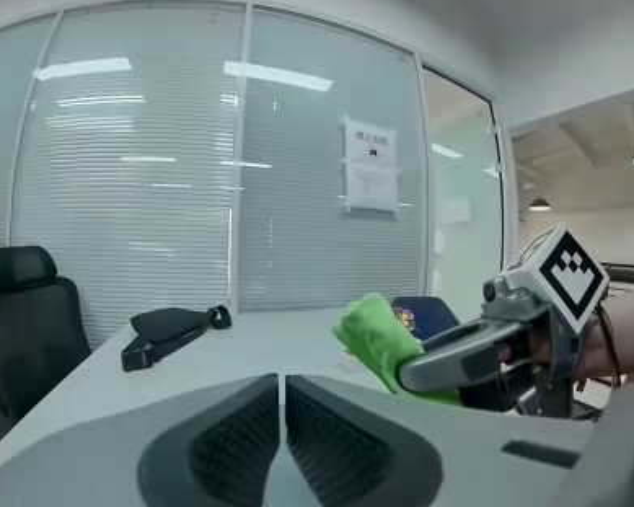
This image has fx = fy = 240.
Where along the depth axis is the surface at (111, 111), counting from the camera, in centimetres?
Somewhere near 75.6 cm.
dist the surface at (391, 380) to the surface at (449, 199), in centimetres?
Somewhere around 173.4 cm.
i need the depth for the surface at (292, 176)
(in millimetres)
It's roughly 1099 mm from the lens.
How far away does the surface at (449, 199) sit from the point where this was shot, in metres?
Somewhere near 1.619 m.
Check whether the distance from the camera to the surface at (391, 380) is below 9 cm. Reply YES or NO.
NO
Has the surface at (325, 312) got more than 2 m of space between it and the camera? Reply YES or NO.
NO
